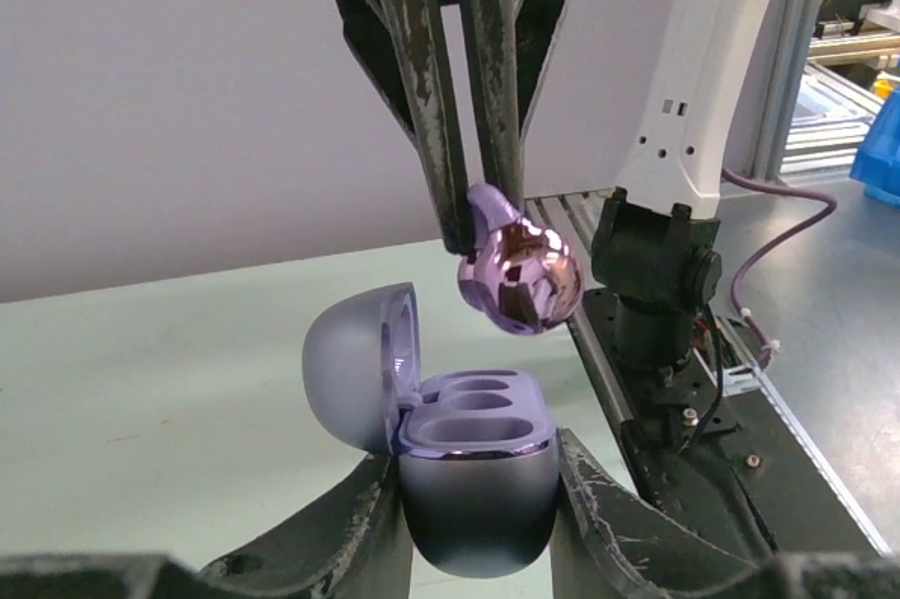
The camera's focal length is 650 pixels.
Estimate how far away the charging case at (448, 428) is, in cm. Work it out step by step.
Actual size ≈ 5.4 cm
Edge pixels: (348, 299), (542, 549)
Size in pixels = sqrt((542 - 348)^2 + (549 - 299)^2) = 316 px
Depth = focal length * actual size / size in pixels = 650 * 5.4 / 316 = 11.1 cm
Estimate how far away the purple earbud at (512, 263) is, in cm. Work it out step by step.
Actual size ≈ 1.6 cm
Edge pixels: (479, 309), (539, 227)
Size in pixels = sqrt((539 - 479)^2 + (309 - 227)^2) = 102 px
Depth = focal length * actual size / size in pixels = 650 * 1.6 / 102 = 10.2 cm
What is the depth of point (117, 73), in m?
0.627
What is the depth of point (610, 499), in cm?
9.8
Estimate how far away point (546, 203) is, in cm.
78.1
